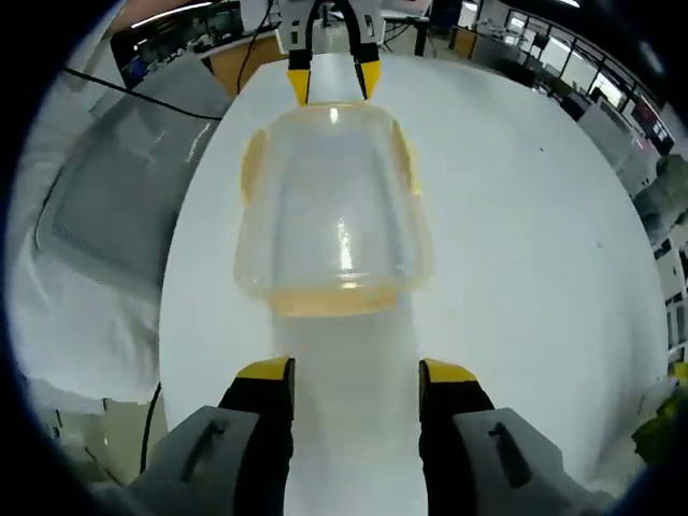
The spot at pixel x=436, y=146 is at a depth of 25.2 cm.
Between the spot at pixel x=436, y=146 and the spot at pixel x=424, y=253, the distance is 16.0 cm.
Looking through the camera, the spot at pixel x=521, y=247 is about 19.4 cm away.
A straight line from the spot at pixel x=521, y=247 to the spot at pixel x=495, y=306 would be 8.1 cm long.
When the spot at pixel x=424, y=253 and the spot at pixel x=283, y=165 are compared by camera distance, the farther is the spot at pixel x=283, y=165.
